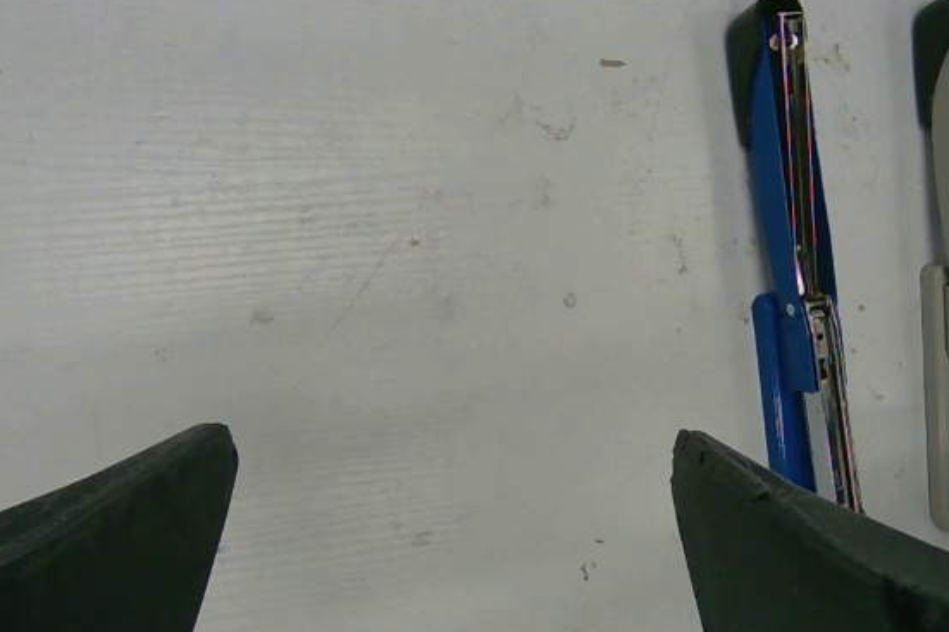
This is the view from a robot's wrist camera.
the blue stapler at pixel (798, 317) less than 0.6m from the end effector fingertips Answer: Yep.
